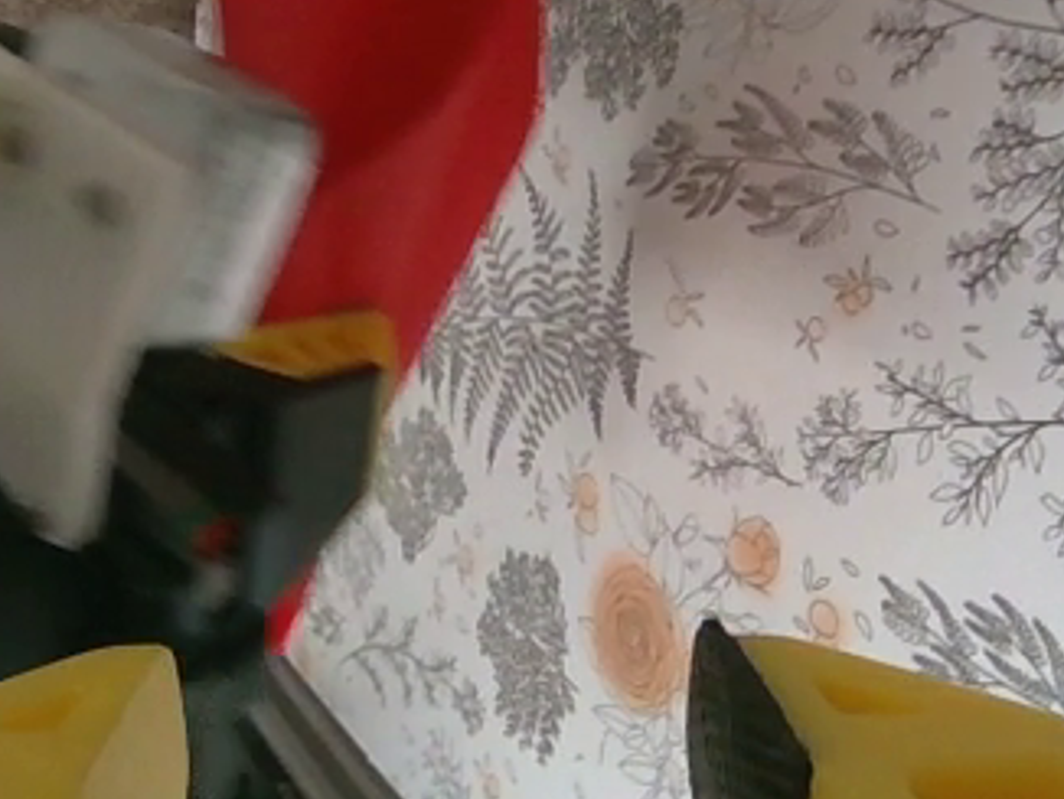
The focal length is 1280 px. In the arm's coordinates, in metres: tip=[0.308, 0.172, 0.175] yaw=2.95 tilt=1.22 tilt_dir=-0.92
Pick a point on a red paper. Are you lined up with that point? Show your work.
Red paper: pixel (416, 50)
Going straight down, the gripper lands: right of the image
Offset right in the image ≈ -0.123 m
Offset up in the image ≈ 0.102 m
Image right, in the arm's axes = (cos(yaw), sin(yaw)) = (cos(2.95), sin(2.95)) = (-0.982, 0.190)
Image up, in the arm's axes = (-sin(yaw), cos(yaw)) = (-0.190, -0.982)
Move = offset right · image right + offset up · image up = -0.123 · (-0.982, 0.190) + 0.102 · (-0.190, -0.982) = (0.101, -0.124) m
Target = tip + move = (0.308, 0.172) + (0.101, -0.124) = (0.409, 0.048) m
Length of the move = √(0.101² + (-0.124)²) = 0.160 m
Lined up (within 0.02 m)? 0.160 ≥ 0.02, so no
